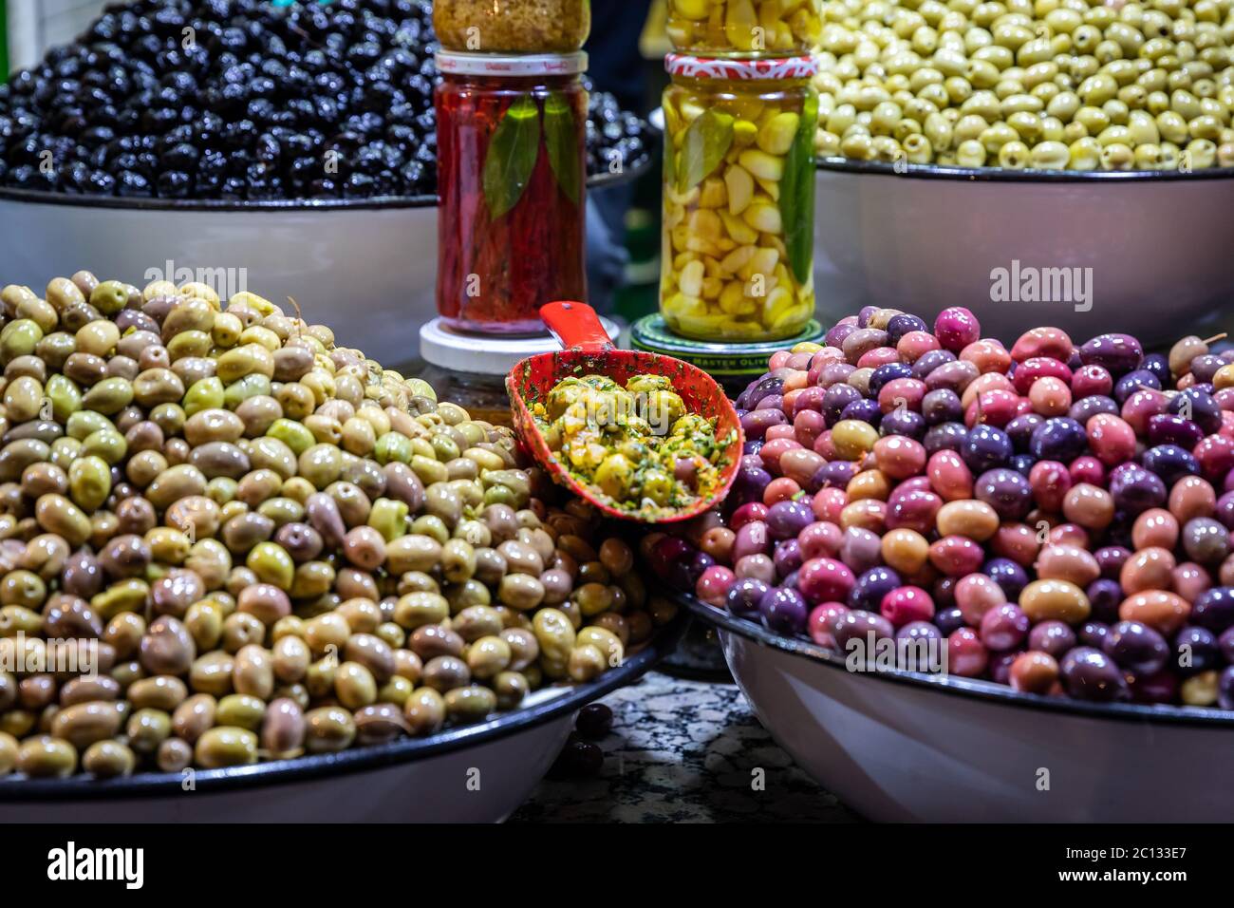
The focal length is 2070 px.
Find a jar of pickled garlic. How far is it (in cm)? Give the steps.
Pixel: (739, 198)
Endpoints: (737, 341), (741, 62)
Apparent size = √((741 − 737)² + (341 − 62)²) = 279 px
Actual size ≈ 13.1 cm
Depth = focal length × actual size / apparent size = 2070 × 13.1 / 279 = 97.2 cm
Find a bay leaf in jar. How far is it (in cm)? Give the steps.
Pixel: (511, 156)
Endpoints: (494, 218), (529, 95)
Apparent size = √((529 − 494)² + (218 − 95)²) = 128 px
Actual size ≈ 6.0 cm
Depth = focal length × actual size / apparent size = 2070 × 6.0 / 128 = 97.0 cm
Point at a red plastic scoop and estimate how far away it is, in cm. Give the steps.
Pixel: (617, 368)
Endpoints: (533, 356), (738, 467)
Apparent size = √((738 − 533)² + (467 − 356)²) = 233 px
Actual size ≈ 9.9 cm
Depth = focal length × actual size / apparent size = 2070 × 9.9 / 233 = 88.0 cm
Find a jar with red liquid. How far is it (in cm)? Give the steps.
Pixel: (510, 188)
Endpoints: (502, 331), (514, 57)
Apparent size = √((514 − 502)² + (331 − 57)²) = 274 px
Actual size ≈ 13.0 cm
Depth = focal length × actual size / apparent size = 2070 × 13.0 / 274 = 98.2 cm
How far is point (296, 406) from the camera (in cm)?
78.7
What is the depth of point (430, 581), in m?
0.756
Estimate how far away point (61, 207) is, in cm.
106.6
